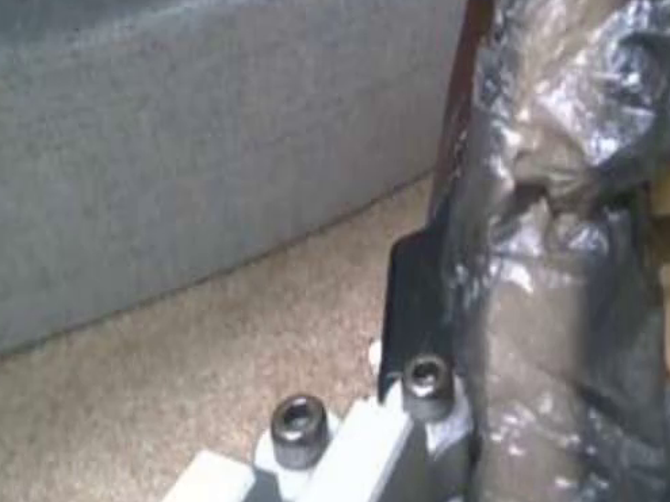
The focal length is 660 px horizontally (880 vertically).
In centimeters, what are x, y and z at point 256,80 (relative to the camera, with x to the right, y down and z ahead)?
(-3.8, -6.6, 34.4)

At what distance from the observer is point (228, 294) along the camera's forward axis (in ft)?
1.441

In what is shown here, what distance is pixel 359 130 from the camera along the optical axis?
39.2 centimetres

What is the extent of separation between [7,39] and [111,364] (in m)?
0.171

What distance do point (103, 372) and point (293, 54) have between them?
19.1cm

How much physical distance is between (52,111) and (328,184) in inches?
6.20

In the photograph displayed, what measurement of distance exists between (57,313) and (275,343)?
126mm

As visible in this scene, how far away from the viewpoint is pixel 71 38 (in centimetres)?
30.3

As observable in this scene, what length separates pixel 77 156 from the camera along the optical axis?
1.123 ft

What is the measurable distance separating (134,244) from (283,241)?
3.59 inches

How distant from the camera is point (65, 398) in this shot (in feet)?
1.366

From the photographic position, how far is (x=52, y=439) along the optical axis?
0.407m

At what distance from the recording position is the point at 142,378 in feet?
1.376

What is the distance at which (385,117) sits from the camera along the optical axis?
391 millimetres

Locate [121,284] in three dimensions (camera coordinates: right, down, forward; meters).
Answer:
(-0.124, 0.014, 0.417)

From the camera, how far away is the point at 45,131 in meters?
0.327

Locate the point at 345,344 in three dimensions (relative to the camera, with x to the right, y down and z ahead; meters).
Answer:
(0.009, 0.044, 0.429)

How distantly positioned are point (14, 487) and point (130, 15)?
214mm
